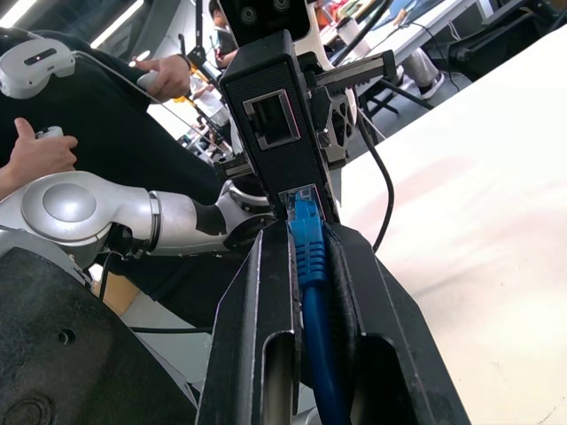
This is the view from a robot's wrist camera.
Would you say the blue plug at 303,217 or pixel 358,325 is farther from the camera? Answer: blue plug at 303,217
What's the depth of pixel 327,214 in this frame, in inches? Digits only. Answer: 4.7
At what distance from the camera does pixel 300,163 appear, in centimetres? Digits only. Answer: 10.6
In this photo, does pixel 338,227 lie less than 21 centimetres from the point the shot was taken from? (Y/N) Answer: Y
